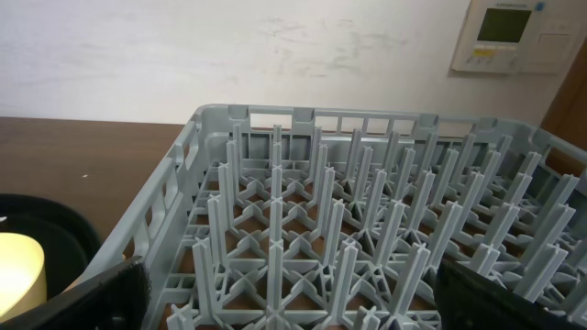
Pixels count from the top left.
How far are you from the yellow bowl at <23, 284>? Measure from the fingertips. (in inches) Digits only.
9.7
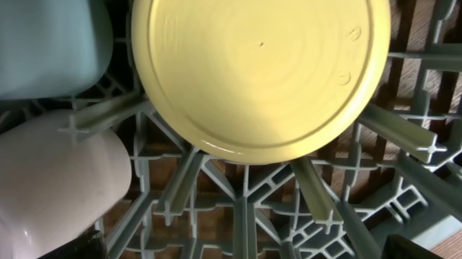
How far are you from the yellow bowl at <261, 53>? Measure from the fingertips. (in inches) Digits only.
2.7
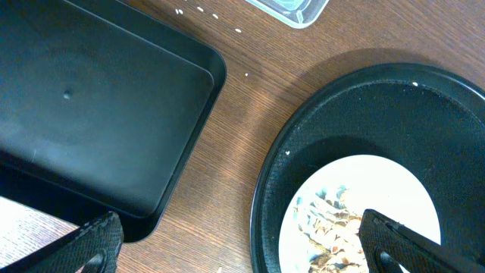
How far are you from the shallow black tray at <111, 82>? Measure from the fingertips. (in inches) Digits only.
8.6
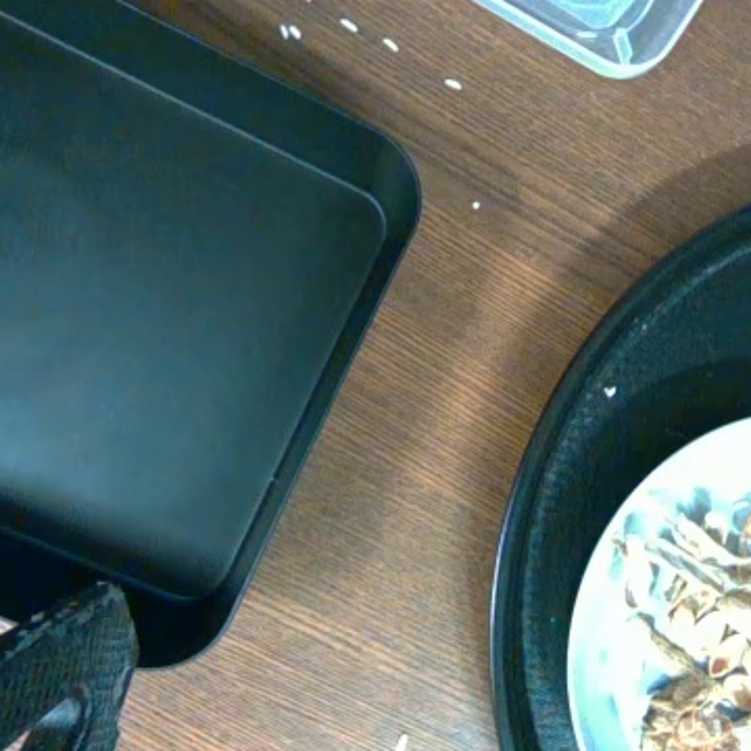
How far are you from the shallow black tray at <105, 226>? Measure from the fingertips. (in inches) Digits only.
8.6
